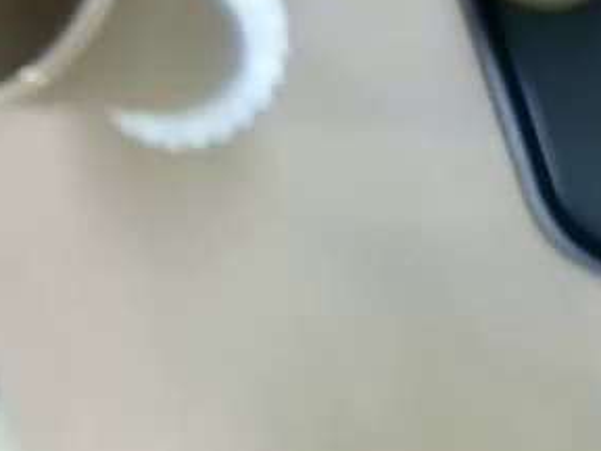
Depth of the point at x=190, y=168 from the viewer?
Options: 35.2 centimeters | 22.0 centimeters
35.2 centimeters
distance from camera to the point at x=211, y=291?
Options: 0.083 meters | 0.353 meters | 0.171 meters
0.353 meters
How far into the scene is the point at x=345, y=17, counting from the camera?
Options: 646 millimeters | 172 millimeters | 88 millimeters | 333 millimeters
333 millimeters
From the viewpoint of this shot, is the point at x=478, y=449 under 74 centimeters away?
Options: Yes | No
Yes
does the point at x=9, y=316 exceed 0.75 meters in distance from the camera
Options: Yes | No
No
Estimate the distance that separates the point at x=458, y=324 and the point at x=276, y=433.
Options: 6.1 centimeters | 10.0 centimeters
10.0 centimeters
